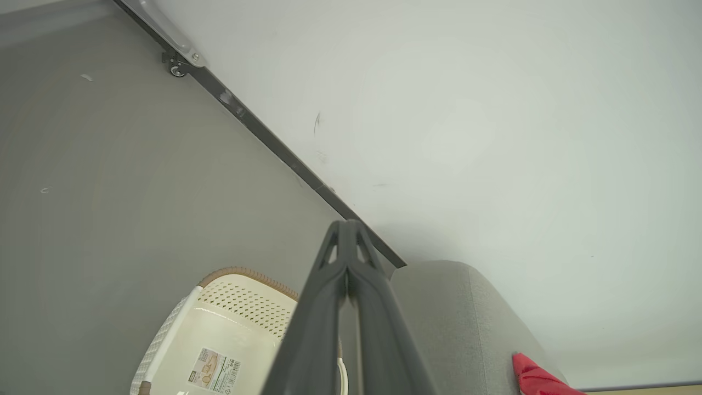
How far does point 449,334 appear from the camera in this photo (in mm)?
622

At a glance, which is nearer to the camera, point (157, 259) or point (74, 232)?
point (74, 232)

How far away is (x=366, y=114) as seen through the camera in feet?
2.382

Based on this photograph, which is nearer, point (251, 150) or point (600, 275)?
point (251, 150)

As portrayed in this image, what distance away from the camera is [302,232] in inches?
31.87

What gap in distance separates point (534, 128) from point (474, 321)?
0.506 metres

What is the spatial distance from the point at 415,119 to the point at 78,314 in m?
0.786

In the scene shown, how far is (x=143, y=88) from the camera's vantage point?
602mm

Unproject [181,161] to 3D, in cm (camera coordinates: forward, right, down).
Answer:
(60.9, -39.4, -11.2)

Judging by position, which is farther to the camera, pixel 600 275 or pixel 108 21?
pixel 600 275

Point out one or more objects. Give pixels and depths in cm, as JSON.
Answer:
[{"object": "basket", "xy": [219, 324], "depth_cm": 52.4}, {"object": "seat", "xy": [460, 319], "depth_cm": 63.9}]

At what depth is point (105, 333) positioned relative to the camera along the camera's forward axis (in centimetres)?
40.0

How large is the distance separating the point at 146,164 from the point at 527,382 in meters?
0.941

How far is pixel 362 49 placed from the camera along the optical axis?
0.624 meters

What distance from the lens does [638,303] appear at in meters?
0.998

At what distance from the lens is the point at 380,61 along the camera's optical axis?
2.080 ft

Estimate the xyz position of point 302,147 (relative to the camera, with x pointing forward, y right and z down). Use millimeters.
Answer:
(836, -154, -194)

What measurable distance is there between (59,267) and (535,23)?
3.180 ft
